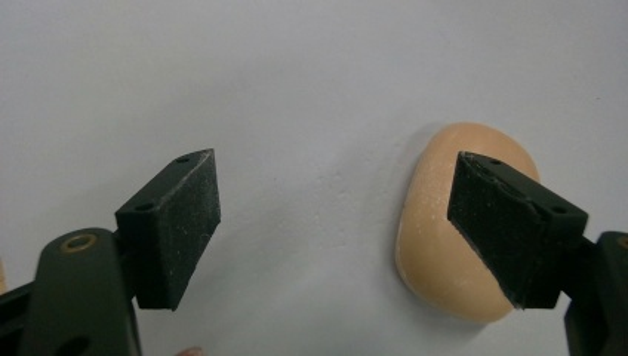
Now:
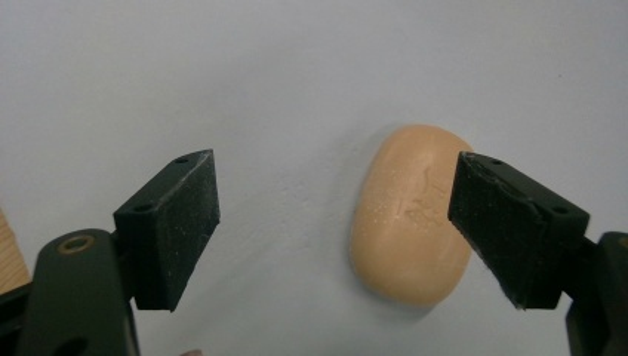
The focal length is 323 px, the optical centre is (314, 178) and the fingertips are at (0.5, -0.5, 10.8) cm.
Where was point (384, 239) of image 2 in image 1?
[443, 238]
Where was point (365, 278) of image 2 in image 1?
[417, 283]
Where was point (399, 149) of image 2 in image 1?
[449, 146]
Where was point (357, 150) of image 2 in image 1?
[399, 145]
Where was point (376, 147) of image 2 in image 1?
[423, 144]
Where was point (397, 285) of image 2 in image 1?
[457, 294]
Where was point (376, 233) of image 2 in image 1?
[434, 231]
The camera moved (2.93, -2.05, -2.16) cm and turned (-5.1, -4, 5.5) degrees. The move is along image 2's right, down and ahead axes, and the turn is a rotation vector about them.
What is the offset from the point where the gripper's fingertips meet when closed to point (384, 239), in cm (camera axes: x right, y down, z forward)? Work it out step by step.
Same point in image 1: (443, 238)
Lens distortion: small
Without the rotation = (443, 238) rotated by (5.1, 4, -5.5) degrees = (472, 196)
Parallax in x = 472 - 384 = 88 px
Pixels from centre = 472 - 314 = 158 px
Depth = (focal length * move right - pixels from centre * move ahead) / parallax = (323 * 2.93 - 158 * (-2.16)) / 88 = (946.39 - (-341.28)) / 88 = 1287.67 / 88 = 14.6 cm
Right of the camera = (x - centre x) * depth / focal length = (384 - 314) * 14.6 / 323 = 3.2 cm
Down from the camera = (y - centre y) * depth / focal length = (239 - 178) * 14.6 / 323 = 2.8 cm
From the fingertips = (right, down, depth) - fingertips = (3.2, 2.8, 14.6) - (0.5, -0.5, 10.8) = (2.7, 3.3, 3.8) cm
Between the fingers? no
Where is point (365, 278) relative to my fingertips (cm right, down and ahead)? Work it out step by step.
Same point in image 1: (417, 283)
Lens distortion: small
Without the rotation = (417, 283) rotated by (5.1, 4, -5.5) degrees = (448, 243)
Parallax in x = 448 - 365 = 83 px
Pixels from centre = 448 - 314 = 134 px
Depth = (focal length * move right - pixels from centre * move ahead) / parallax = (323 * 2.93 - 134 * (-2.16)) / 83 = (946.39 - (-289.44)) / 83 = 1235.83 / 83 = 14.9 cm
Right of the camera = (x - centre x) * depth / focal length = (365 - 314) * 14.9 / 323 = 2.4 cm
Down from the camera = (y - centre y) * depth / focal length = (278 - 178) * 14.9 / 323 = 4.6 cm
From the fingertips = (right, down, depth) - fingertips = (2.4, 4.6, 14.9) - (0.5, -0.5, 10.8) = (1.9, 5.1, 4.1) cm
Between the fingers? no
